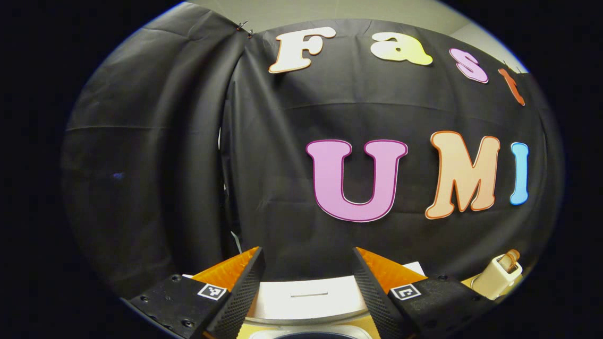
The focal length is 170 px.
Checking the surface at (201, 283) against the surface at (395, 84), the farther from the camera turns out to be the surface at (395, 84).
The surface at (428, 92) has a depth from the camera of 0.374 m.
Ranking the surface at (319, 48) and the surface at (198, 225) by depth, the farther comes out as the surface at (319, 48).
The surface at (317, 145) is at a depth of 0.522 m.
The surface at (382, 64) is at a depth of 0.422 m.
